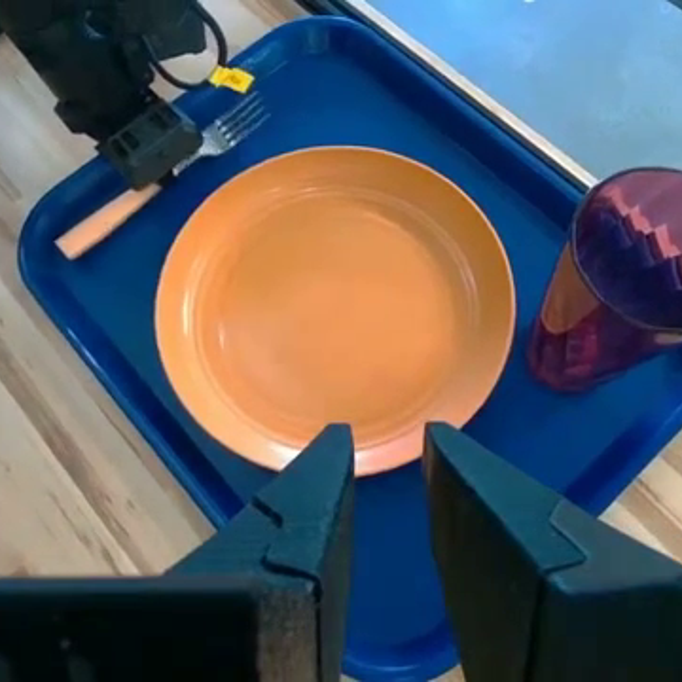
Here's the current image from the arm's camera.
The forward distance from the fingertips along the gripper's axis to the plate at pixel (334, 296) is 34.7 cm.
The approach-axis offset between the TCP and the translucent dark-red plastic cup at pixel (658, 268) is 19.2 cm.
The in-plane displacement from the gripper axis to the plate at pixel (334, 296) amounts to 1.3 cm to the left and 7.3 cm down.
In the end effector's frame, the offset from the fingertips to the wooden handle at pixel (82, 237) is 21.1 cm to the left, 3.6 cm down and 38.5 cm forward.
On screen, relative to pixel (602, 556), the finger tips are higher.
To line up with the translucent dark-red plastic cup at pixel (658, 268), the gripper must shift right.
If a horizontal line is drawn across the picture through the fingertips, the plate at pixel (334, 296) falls above it.
